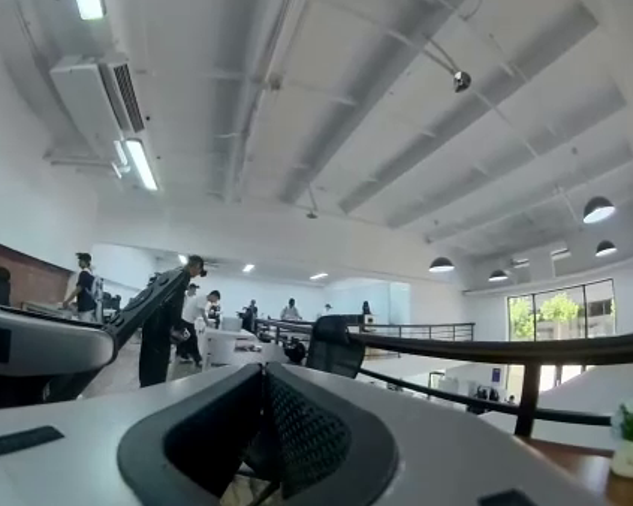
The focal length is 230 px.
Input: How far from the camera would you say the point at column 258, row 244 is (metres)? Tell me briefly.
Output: The depth is 4.62 m.
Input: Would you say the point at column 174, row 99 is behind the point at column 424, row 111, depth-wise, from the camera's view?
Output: No
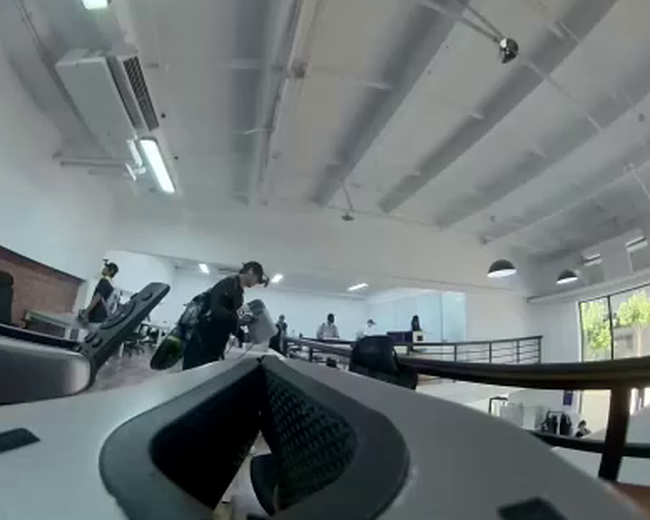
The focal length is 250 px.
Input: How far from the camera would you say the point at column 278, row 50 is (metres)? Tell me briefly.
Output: The depth is 1.82 m.
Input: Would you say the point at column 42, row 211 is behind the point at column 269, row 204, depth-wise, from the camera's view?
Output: No
